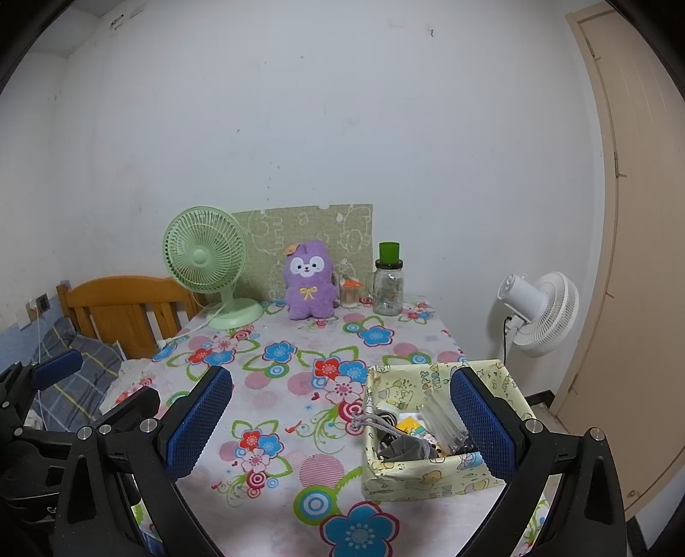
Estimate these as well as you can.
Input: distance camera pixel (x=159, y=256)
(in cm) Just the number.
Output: 76.0
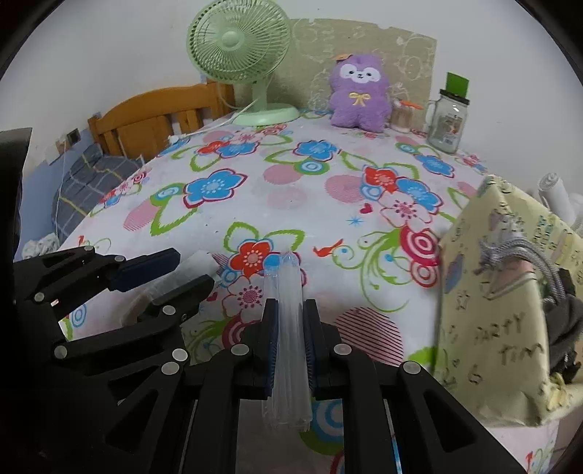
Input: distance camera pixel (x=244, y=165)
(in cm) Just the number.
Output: 31.1
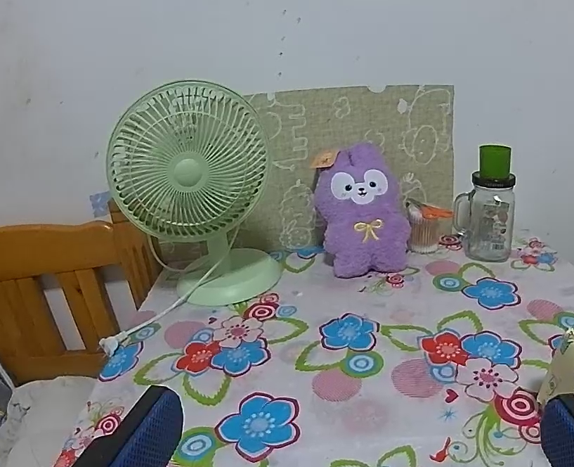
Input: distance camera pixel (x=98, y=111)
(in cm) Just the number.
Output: 72.4
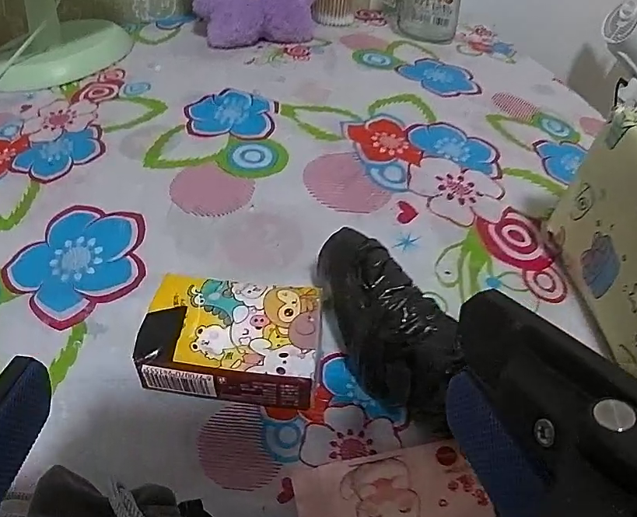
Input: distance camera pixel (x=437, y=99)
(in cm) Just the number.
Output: 40.9
